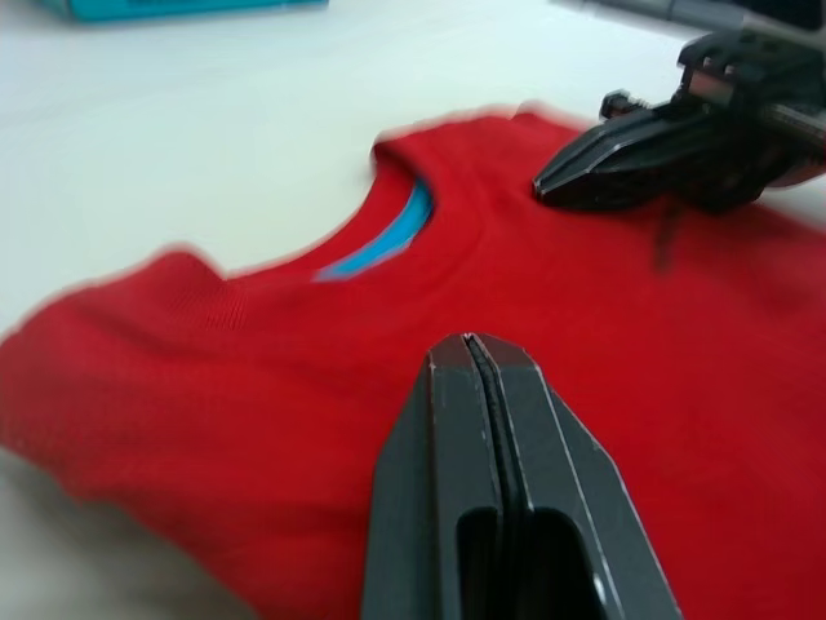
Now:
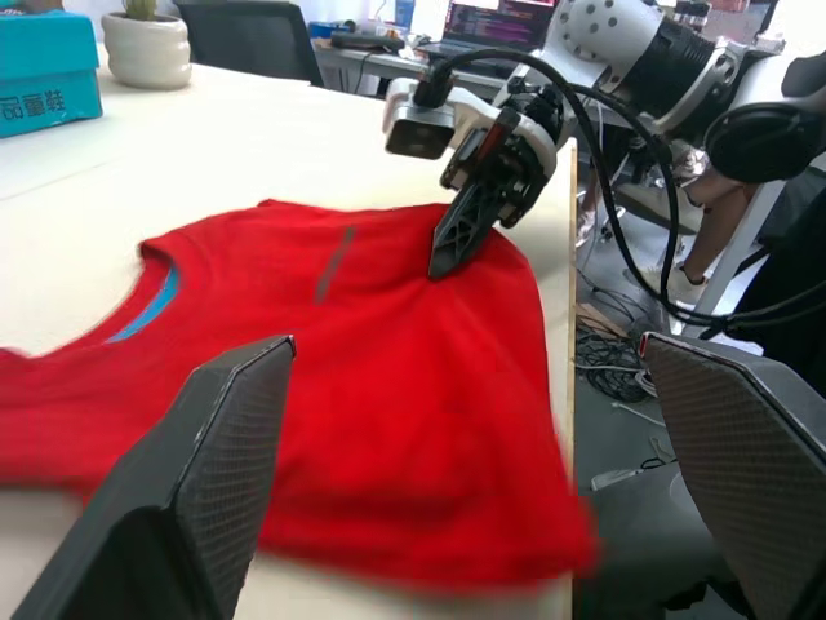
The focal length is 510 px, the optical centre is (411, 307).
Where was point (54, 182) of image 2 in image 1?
[274, 66]
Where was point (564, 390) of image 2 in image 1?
out of view
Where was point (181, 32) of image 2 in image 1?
out of view
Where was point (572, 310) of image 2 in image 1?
out of view
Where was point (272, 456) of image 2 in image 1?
on the gripper
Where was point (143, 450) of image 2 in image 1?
on the gripper
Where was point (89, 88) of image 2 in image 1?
out of view
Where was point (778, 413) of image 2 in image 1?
on the gripper
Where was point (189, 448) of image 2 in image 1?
on the gripper
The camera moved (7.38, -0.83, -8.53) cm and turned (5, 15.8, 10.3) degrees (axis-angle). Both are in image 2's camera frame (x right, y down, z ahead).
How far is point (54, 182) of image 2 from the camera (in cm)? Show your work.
Match in image 1: (274, 66)
Lens distortion: small
Without the rotation = (274, 66) rotated by (-5, -15.8, -10.3) degrees = (72, 134)
Disparity in y = 134 − 182 = -48 px
Pixels from centre = 134 − 307 = -173 px
Depth = (focal length × move down − pixels from centre × move ahead) ÷ disparity = (510 × (-0.83) − (-173) × (-8.53)) ÷ (-48) = (-423.3 − 1475.69) ÷ (-48) = -1898.99 ÷ (-48) = 39.6 cm
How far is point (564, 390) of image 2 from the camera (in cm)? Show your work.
Match in image 1: out of view, so can't triangulate
Depth by eye ≈ 25.5 cm
